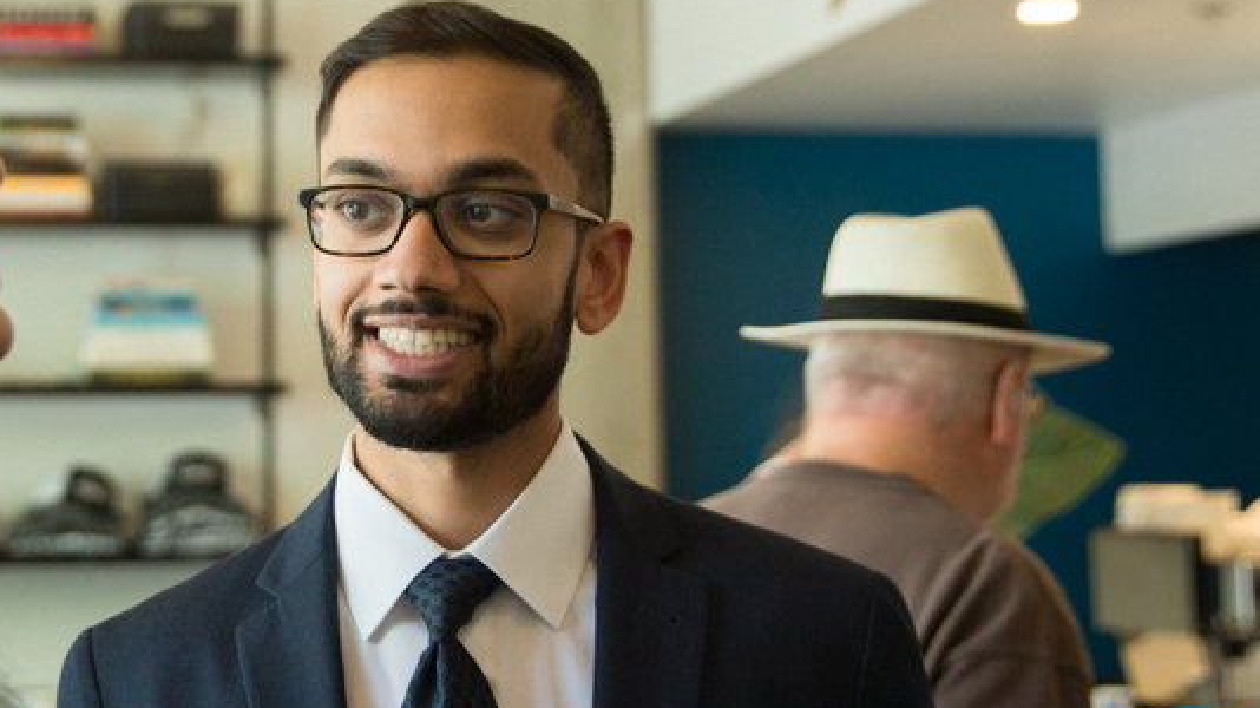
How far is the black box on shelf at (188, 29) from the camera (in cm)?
519.5
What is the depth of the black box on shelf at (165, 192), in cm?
514.5
